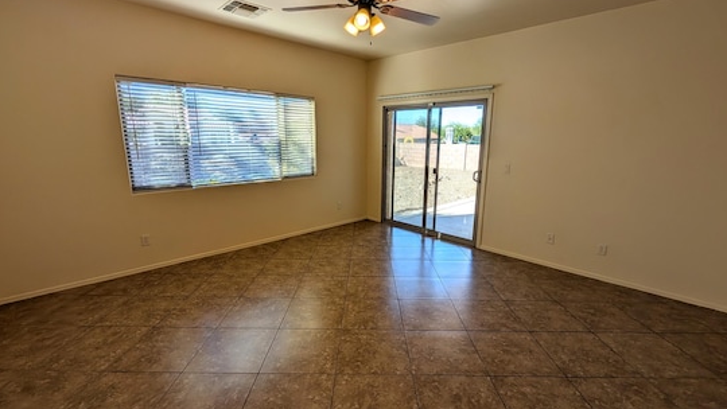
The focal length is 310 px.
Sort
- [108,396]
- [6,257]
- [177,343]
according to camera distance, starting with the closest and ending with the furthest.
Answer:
1. [108,396]
2. [177,343]
3. [6,257]

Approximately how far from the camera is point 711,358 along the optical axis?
216cm

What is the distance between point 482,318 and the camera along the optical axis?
265 centimetres

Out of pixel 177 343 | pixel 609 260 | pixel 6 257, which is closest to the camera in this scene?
pixel 177 343

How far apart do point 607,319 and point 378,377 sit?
2.06m

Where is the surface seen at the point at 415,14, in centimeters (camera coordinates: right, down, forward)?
(39, -145, 239)

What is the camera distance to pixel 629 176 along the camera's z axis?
121 inches

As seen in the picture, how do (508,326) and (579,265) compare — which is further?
(579,265)

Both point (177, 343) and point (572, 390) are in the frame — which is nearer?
point (572, 390)

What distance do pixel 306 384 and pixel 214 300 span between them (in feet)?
4.74

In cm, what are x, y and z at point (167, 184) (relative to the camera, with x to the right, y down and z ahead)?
(-218, -22, 351)

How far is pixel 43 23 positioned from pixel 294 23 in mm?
2166

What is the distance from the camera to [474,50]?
13.0 ft

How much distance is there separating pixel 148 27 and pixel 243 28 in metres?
0.97

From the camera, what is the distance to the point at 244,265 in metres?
3.72

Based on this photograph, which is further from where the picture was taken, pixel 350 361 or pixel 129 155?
pixel 129 155

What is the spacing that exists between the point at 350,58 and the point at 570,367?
4.75 m

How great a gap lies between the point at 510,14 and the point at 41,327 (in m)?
4.97

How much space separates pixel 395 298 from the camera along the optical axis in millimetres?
2976

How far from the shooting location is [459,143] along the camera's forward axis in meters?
4.40

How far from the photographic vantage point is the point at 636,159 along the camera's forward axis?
3.02 m

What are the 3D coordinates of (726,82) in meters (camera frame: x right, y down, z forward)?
(2.94, -0.99, 2.54)

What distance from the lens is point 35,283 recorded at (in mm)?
2937
